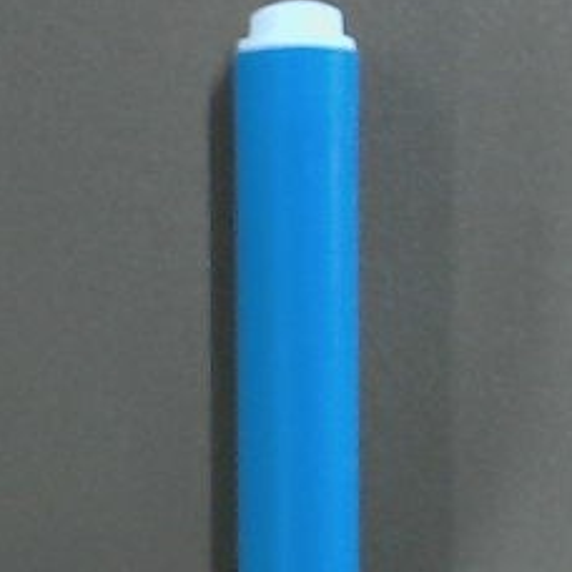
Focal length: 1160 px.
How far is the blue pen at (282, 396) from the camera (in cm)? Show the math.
Real size ~ 1.5 cm
Endpoints: (239, 396), (357, 396)
Size in pixels = 357 - 239 = 118 px
Distance = focal length * real size / size in pixels = 1160 * 1.5 / 118 = 14.7 cm
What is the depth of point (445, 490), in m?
0.16
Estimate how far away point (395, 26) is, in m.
0.16
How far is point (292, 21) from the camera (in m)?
0.15
